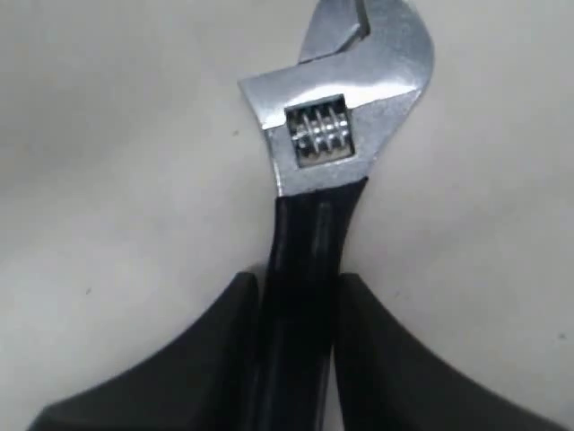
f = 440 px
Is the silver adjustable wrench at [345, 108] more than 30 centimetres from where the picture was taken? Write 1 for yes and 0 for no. 0
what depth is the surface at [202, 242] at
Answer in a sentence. I'd estimate 11.6 centimetres.
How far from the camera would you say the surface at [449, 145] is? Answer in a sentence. The surface at [449, 145] sits about 11.0 centimetres away.
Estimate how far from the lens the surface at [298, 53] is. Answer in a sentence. The surface at [298, 53] sits about 11.1 centimetres away.
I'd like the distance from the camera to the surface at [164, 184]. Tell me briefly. Roughly 11.6 centimetres.
